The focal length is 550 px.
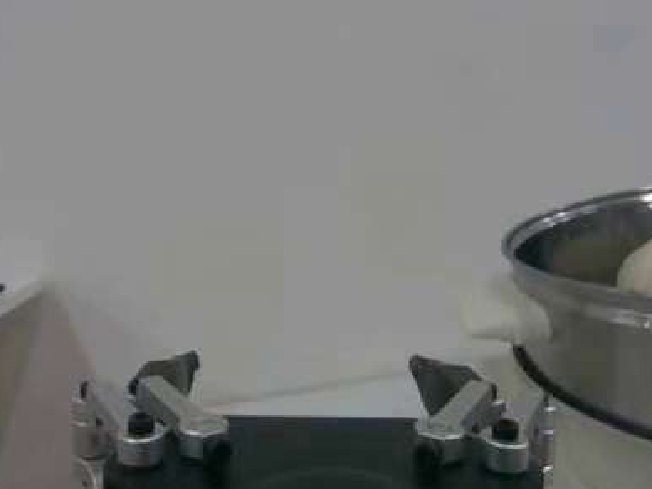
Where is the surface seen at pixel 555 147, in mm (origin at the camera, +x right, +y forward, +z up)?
(263, 652, 113)

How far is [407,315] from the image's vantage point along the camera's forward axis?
0.691 metres

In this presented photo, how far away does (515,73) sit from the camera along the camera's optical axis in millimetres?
637

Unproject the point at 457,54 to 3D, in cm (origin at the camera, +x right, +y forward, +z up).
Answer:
(14.9, 63.3, 21.6)

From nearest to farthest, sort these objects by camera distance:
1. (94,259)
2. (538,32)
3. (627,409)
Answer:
(627,409), (538,32), (94,259)

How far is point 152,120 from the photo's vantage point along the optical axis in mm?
644

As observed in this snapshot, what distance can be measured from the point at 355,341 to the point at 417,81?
32.1cm

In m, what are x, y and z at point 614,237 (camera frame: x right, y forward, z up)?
(0.224, 0.445, 0.005)

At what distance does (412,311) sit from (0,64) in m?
0.582

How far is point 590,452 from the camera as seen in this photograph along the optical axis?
12.61 inches

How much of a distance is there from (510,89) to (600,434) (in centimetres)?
43.9

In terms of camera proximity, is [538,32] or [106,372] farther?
[106,372]

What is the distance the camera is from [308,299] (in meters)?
0.688

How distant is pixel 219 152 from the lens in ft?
2.139

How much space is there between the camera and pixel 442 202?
66.5 cm

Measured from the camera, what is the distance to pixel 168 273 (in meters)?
0.681

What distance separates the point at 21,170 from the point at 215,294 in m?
0.286

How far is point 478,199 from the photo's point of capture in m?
0.664

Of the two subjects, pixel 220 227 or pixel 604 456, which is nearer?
pixel 604 456

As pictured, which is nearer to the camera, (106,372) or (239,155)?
(239,155)

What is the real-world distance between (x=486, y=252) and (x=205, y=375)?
0.382 meters

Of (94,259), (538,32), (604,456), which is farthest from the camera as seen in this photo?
(94,259)

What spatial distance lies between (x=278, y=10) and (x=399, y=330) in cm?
40.6
